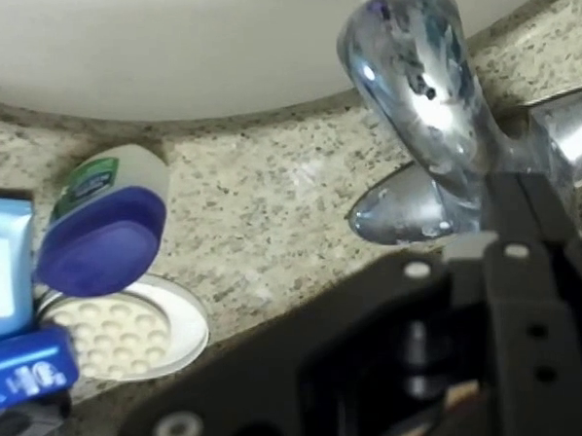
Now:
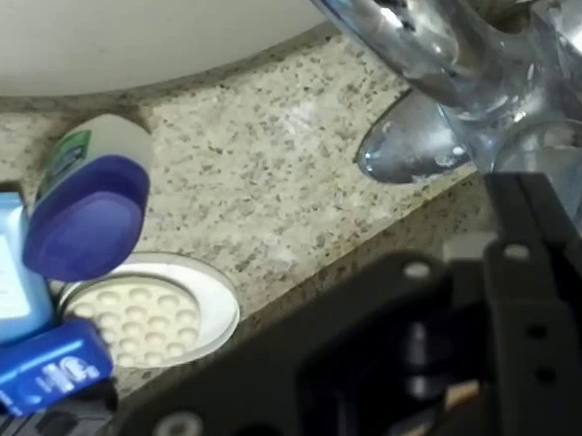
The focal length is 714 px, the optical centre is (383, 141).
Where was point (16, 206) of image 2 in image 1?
[25, 214]
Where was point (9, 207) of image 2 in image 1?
[18, 214]
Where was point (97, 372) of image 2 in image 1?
[64, 379]
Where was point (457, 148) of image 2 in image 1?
[444, 223]
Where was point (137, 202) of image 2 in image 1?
[154, 234]
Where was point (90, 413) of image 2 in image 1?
[44, 417]
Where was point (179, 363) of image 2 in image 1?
[138, 379]
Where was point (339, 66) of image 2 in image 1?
[351, 134]
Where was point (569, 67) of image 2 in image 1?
[557, 171]
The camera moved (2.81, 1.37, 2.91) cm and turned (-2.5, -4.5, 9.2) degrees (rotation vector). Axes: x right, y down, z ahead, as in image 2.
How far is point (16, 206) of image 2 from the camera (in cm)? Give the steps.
In image 1: (25, 214)
Lens distortion: small
Corrected for the turn = (25, 214) rotated by (2.5, 4.5, -9.2) degrees = (107, 230)
Parallax in x = 107 - 16 = 91 px
Pixels from centre = 107 - 383 = -276 px
Depth = (focal length * move right - pixels from centre * move ahead) / parallax = (714 * 2.81 - (-276) * 2.91) / 91 = (2006.34 - (-803.16)) / 91 = 2809.5 / 91 = 30.9 cm
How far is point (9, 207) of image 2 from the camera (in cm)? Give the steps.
In image 1: (18, 214)
Lens distortion: small
Corrected for the turn = (18, 214) rotated by (2.5, 4.5, -9.2) degrees = (101, 231)
Parallax in x = 101 - 9 = 92 px
Pixels from centre = 101 - 383 = -282 px
Depth = (focal length * move right - pixels from centre * move ahead) / parallax = (714 * 2.81 - (-282) * 2.91) / 92 = (2006.34 - (-820.62)) / 92 = 2826.96 / 92 = 30.7 cm
